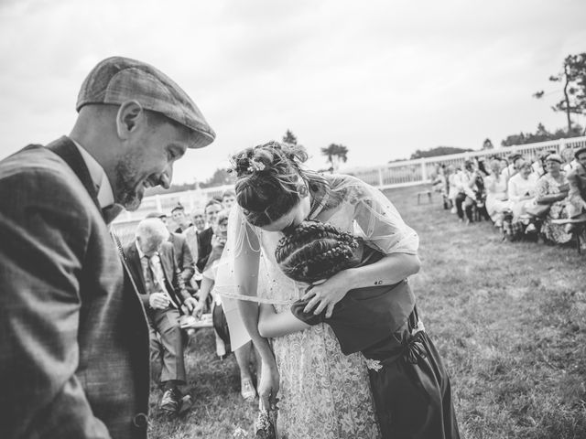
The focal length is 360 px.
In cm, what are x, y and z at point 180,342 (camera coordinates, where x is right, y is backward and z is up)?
(-131, -422, -143)

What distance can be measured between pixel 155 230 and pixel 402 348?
12.0ft

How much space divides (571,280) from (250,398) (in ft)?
16.0

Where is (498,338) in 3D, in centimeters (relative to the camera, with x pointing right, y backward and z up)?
(228, -403, -133)

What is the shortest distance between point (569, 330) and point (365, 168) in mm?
22295

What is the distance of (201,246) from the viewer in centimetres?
611

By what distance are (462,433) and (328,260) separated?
2.17 meters

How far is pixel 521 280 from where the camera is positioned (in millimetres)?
5711

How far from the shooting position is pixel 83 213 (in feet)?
2.92

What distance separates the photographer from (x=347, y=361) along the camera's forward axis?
1.81 meters

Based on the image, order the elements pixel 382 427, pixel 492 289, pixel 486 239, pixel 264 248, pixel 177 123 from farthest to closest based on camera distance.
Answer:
pixel 486 239
pixel 492 289
pixel 264 248
pixel 382 427
pixel 177 123

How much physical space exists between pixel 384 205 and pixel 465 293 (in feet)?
14.4

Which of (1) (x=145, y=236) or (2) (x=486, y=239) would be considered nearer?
(1) (x=145, y=236)

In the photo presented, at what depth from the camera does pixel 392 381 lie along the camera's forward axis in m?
1.62

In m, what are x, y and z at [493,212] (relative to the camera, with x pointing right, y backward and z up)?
(5.39, -9.77, 0.19)

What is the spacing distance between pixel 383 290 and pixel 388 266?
0.12 metres

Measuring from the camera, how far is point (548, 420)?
270cm

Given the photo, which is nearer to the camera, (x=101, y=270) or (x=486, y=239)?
(x=101, y=270)

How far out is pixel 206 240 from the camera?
611cm

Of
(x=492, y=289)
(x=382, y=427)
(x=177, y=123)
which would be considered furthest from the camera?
(x=492, y=289)

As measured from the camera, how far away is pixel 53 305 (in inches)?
30.9

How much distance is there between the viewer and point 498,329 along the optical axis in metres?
4.27
